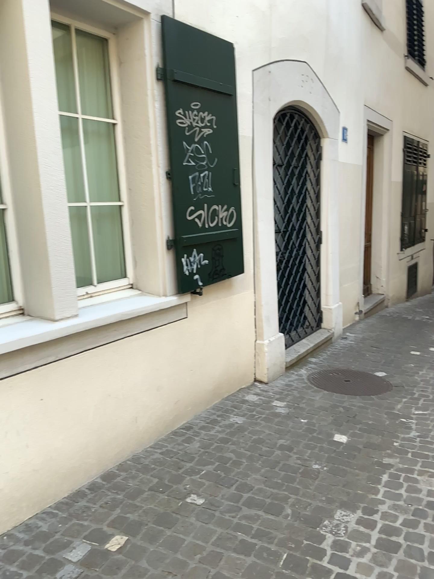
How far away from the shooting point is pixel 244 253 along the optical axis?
393 cm

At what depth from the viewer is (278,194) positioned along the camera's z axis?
14.0ft

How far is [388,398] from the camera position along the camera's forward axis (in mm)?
3850

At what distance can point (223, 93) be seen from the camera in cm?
346

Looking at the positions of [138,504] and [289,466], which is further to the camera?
[289,466]

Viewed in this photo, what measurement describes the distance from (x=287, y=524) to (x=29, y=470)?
125 centimetres

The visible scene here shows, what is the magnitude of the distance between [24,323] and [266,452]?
5.23 feet

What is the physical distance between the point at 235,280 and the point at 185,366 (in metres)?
0.88

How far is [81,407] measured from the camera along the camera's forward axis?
2578 millimetres

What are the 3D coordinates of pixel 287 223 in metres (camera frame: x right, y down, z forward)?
(0.65, -0.60, 4.52)

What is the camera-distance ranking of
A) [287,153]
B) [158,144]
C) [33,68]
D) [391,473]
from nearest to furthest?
[33,68] < [391,473] < [158,144] < [287,153]

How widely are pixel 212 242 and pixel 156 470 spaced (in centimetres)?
155

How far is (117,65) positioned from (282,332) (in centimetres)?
281

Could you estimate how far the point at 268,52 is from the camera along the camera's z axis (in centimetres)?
397

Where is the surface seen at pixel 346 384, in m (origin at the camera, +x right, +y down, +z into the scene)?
(1.10, 0.83, 4.16)

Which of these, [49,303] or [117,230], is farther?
[117,230]

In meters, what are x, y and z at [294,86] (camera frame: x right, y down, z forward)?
(0.68, -1.82, 4.34)

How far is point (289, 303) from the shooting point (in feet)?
15.6

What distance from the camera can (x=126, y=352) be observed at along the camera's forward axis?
2861 mm

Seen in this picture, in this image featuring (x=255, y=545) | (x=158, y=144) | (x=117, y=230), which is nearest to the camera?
(x=255, y=545)

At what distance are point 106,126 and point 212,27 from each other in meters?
1.09

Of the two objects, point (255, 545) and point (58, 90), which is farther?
point (58, 90)

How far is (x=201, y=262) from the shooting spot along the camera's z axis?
330cm
